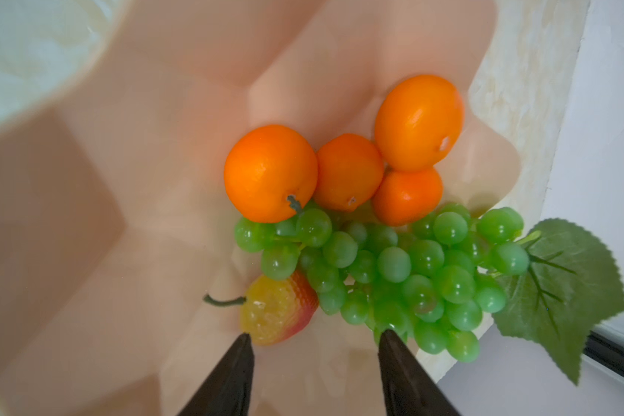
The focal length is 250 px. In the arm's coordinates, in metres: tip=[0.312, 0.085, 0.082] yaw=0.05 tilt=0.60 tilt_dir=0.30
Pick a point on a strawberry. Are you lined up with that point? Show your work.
Strawberry: pixel (274, 315)
Where the gripper would land if lowered vertically: (274, 287)
Gap right in the image: about -0.002 m
Gap up in the image: about -0.014 m
Image right, in the arm's axes = (cos(yaw), sin(yaw)) = (cos(0.05), sin(0.05)) = (0.999, 0.050)
Image up, in the arm's axes = (-sin(yaw), cos(yaw)) = (-0.050, 0.999)
Move = gap right * image right + gap up * image up = -0.002 * (0.999, 0.050) + (-0.014) * (-0.050, 0.999) = (-0.001, -0.014) m
New position = tip + move = (0.312, 0.085) + (-0.001, -0.014) = (0.311, 0.071) m
Distance to move = sqrt((-0.001)^2 + (-0.014)^2) = 0.014 m
Lined up (within 0.02 m)? 0.014 < 0.02, so yes
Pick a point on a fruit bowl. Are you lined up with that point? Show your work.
Fruit bowl: pixel (123, 183)
Where the gripper would land if lowered vertically: (274, 287)
Gap right in the image: about -0.051 m
Gap up in the image: about 0.058 m
Image right, in the arm's axes = (cos(yaw), sin(yaw)) = (cos(0.05), sin(0.05)) = (0.999, 0.050)
Image up, in the arm's axes = (-sin(yaw), cos(yaw)) = (-0.050, 0.999)
Move = gap right * image right + gap up * image up = -0.051 * (0.999, 0.050) + 0.058 * (-0.050, 0.999) = (-0.054, 0.055) m
New position = tip + move = (0.312, 0.085) + (-0.054, 0.055) = (0.258, 0.140) m
Distance to move = sqrt((-0.054)^2 + 0.055^2) = 0.077 m
Lined up (within 0.02 m)? 0.077 >= 0.02, so no
